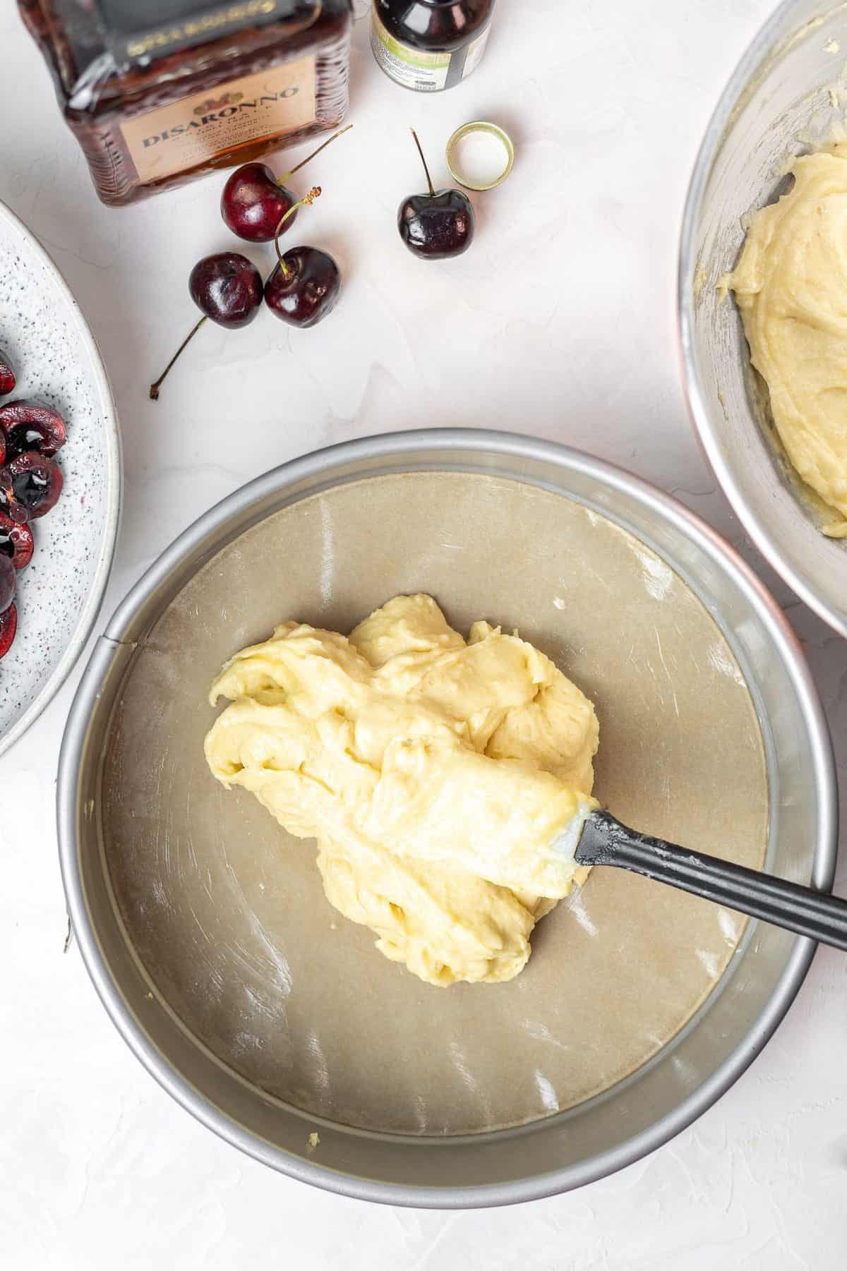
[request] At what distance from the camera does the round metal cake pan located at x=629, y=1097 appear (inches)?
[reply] Roughly 15.6 in.
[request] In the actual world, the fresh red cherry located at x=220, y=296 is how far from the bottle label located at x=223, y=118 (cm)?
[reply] Roughly 5.3 cm.
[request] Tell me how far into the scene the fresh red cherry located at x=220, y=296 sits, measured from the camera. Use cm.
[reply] Roughly 39.9 cm.
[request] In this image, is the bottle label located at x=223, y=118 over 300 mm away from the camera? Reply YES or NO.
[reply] YES.
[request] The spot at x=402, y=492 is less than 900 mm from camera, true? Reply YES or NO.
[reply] YES.
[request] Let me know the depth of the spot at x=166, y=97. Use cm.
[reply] Roughly 34.6 cm.
